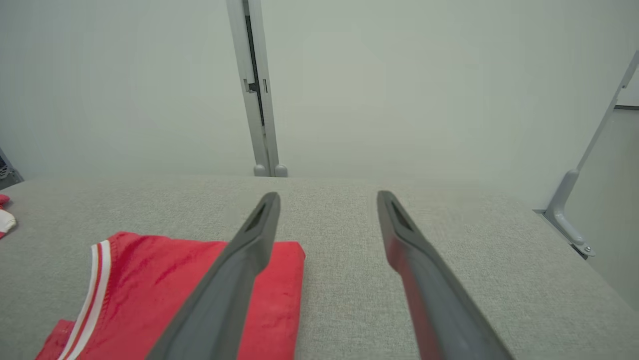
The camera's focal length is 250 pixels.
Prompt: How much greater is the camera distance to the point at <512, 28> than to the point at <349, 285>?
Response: ~31.1 cm

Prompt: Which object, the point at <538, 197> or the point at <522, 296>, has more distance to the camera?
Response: The point at <538, 197>

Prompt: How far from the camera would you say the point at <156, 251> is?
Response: ~25.4 cm

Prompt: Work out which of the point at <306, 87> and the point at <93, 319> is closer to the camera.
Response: The point at <93, 319>

